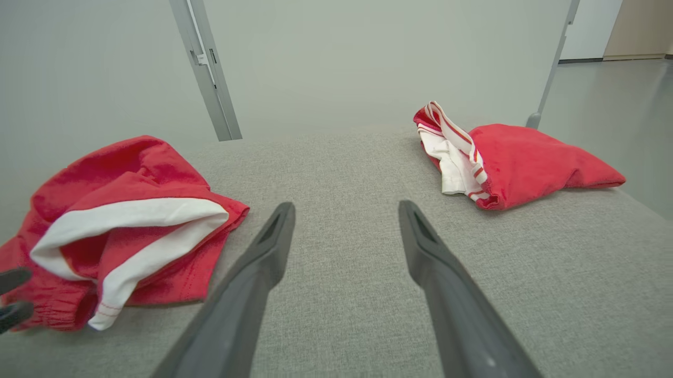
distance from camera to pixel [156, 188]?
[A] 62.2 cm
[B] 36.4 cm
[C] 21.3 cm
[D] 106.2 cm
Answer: C
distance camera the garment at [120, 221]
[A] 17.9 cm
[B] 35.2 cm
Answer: A
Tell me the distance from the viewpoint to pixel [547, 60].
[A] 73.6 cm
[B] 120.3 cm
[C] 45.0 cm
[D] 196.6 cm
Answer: A
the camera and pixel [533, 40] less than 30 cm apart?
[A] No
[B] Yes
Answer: A
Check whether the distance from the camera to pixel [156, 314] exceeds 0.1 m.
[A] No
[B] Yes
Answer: B
